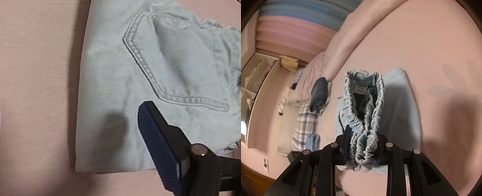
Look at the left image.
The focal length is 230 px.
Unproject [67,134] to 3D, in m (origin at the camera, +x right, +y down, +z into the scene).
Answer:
(-0.036, 0.027, 0.155)

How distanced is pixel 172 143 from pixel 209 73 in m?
0.13

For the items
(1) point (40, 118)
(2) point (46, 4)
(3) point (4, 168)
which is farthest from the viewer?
(2) point (46, 4)

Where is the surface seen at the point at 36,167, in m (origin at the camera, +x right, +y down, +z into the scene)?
(-0.051, 0.047, 0.132)

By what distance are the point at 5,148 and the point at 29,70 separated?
6.0 centimetres

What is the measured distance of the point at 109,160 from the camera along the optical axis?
145 millimetres

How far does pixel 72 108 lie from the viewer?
0.16 meters

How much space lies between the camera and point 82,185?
149 millimetres

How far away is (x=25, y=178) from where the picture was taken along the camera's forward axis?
0.411 feet

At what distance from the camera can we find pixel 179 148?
3.42 inches

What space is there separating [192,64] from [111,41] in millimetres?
76

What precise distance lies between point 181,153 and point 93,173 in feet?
0.30

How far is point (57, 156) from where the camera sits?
145mm

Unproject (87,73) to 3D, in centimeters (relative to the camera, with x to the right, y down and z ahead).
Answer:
(-2.4, -1.8, 15.6)

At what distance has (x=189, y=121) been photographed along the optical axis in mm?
180

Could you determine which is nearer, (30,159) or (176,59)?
(30,159)

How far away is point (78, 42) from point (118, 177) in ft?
0.39

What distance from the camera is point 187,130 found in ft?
0.58

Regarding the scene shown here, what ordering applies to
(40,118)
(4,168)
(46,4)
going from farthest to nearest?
1. (46,4)
2. (40,118)
3. (4,168)

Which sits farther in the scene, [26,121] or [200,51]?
[200,51]

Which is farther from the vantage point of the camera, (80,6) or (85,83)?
(80,6)

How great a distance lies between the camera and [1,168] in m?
0.12
